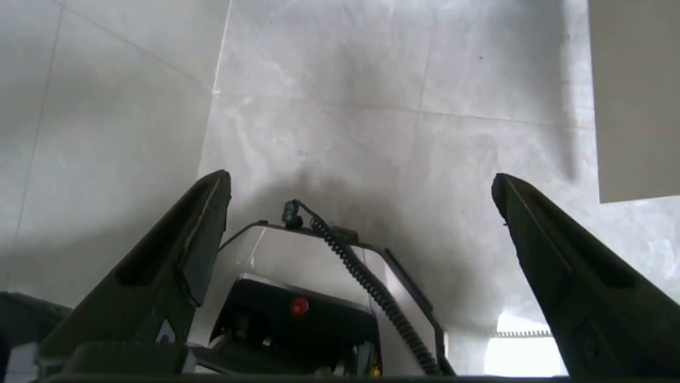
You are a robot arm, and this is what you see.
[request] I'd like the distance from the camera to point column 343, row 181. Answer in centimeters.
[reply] Close to 83.2 cm.
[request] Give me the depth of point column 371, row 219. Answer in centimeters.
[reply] Approximately 80.4 cm.
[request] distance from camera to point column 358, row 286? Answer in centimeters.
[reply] That's 53.6 cm.
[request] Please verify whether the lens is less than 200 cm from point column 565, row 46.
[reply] yes
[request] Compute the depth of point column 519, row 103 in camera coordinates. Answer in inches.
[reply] Its depth is about 28.8 in.
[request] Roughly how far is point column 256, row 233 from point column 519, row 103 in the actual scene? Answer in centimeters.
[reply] 59.9 cm or so.
